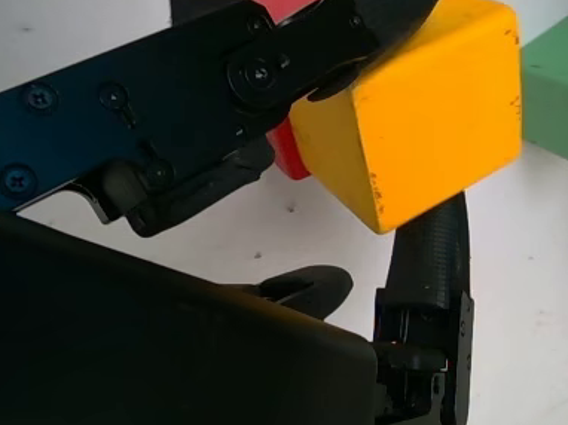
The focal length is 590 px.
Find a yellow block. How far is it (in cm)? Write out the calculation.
Position in the image: (411, 125)
Endpoints: (332, 190), (518, 39)
Size in pixels = √((518 − 332)² + (190 − 39)²) = 240 px
Actual size ≈ 6.3 cm
Distance from the camera = focal length × actual size ÷ size in pixels = 590 × 6.3 ÷ 240 = 15.5 cm
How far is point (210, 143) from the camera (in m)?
0.09
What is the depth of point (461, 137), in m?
0.15
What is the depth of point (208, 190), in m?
0.09
